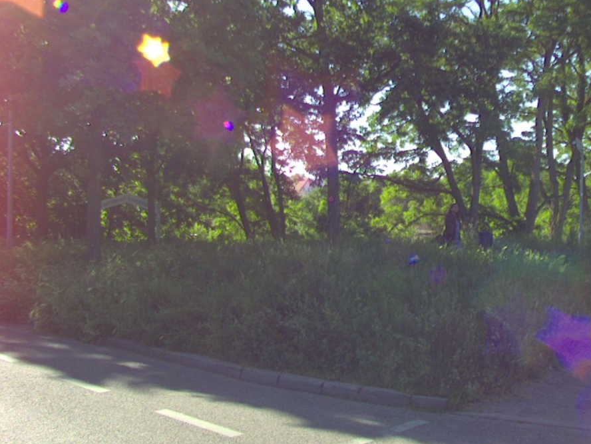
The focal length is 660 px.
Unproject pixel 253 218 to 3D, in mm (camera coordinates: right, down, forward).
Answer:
(-2342, -203, 38625)

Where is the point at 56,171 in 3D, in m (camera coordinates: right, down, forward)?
(-11.27, -2.38, 32.59)

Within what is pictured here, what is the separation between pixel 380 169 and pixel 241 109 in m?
18.3

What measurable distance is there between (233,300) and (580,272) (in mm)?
4201

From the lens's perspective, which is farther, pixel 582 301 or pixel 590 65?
pixel 590 65

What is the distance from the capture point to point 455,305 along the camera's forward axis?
6344 mm

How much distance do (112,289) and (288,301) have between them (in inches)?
134

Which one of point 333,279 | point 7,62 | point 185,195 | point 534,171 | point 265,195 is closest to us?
point 333,279

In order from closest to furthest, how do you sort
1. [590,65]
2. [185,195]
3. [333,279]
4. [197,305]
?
1. [333,279]
2. [197,305]
3. [185,195]
4. [590,65]

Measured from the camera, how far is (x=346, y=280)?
24.0 ft

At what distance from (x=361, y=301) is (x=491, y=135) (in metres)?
19.6

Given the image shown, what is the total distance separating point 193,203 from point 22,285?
23.0 meters

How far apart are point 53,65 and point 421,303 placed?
897 centimetres

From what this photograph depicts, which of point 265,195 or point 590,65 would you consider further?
point 590,65

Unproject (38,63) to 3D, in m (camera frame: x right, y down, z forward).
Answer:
(-4.10, -2.48, 11.06)

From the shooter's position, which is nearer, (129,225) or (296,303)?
(296,303)

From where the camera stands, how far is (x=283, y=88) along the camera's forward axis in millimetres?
19396

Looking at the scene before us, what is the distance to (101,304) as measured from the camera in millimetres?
9121

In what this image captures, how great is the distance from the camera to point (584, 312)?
7.39m

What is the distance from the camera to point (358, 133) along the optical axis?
3297 cm

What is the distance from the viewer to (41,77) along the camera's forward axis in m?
11.4

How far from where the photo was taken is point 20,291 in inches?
415

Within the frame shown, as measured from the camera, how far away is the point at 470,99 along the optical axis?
16.6m
